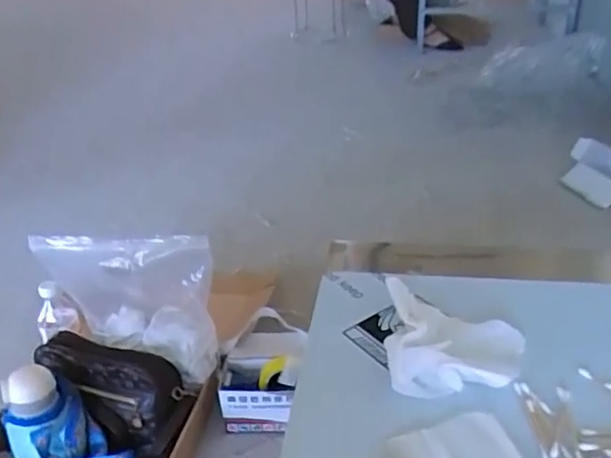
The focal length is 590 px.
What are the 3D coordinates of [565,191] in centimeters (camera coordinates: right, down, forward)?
(75.4, -10.9, 170.8)

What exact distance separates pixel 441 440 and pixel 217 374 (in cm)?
63.8

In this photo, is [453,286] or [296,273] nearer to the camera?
[453,286]

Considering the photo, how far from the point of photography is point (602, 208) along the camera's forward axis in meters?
1.593

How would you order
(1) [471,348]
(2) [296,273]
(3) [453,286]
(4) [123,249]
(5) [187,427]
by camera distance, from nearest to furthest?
1. (1) [471,348]
2. (3) [453,286]
3. (4) [123,249]
4. (5) [187,427]
5. (2) [296,273]

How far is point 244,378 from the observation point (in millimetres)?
1011

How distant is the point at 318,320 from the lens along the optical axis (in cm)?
55.6

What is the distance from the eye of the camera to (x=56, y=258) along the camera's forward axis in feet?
3.108

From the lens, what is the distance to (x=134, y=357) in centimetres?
95.3

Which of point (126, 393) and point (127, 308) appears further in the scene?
point (127, 308)

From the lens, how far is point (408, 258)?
0.637 meters

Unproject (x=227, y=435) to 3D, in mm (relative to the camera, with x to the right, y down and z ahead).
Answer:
(-132, 349, 1007)

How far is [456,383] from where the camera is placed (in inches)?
18.05

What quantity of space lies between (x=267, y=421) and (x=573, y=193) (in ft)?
3.743

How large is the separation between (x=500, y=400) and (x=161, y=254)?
598 mm

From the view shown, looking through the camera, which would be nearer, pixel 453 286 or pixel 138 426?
pixel 453 286

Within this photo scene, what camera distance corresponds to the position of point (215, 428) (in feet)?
3.266

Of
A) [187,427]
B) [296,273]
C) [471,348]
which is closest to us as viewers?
[471,348]

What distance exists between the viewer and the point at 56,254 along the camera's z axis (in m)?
0.932

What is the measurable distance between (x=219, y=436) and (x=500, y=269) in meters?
0.588

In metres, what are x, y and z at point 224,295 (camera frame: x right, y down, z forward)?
(-0.181, 0.149, 1.335)

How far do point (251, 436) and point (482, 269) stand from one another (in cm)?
55.5

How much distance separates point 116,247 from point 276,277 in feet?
1.725
